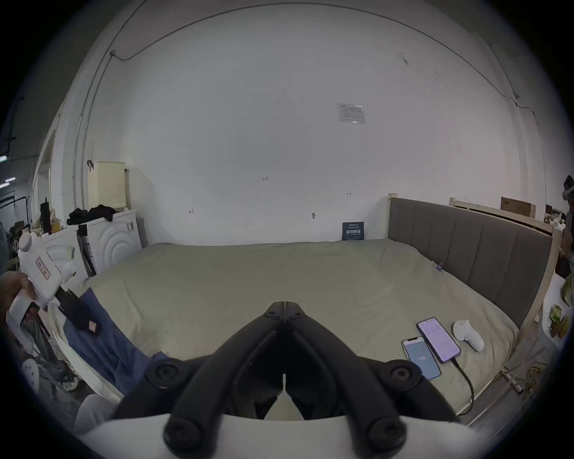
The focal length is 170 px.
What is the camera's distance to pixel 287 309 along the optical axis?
0.097 metres

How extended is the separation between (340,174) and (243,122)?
0.822 metres

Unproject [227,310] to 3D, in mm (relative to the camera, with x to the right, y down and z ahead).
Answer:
(-199, 268, 504)

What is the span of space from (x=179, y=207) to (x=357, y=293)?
1415 mm

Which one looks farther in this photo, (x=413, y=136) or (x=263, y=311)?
(x=413, y=136)

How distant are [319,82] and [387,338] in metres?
1.590

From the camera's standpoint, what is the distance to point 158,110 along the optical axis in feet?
3.404

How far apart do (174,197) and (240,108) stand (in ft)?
2.940

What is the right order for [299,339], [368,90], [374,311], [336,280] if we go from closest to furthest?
[299,339], [374,311], [336,280], [368,90]

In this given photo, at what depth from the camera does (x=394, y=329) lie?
36.2 centimetres

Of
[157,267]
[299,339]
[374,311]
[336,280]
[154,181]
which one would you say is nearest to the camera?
[299,339]

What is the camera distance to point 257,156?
1.146m

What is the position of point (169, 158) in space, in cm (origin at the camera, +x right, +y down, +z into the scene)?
(-100.6, -61.3, 115.1)

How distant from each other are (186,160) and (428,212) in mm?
1705

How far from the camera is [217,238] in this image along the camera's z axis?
50.63 inches

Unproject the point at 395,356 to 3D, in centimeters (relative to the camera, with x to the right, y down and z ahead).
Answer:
(26.3, 30.8, 27.8)

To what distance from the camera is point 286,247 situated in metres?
1.100

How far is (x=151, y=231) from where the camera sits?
4.261ft

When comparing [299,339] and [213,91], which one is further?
[213,91]

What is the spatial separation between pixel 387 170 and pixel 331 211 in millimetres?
570

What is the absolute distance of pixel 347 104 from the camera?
1027 millimetres

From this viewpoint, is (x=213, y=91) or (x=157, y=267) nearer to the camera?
(x=157, y=267)

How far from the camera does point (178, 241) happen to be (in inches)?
51.47
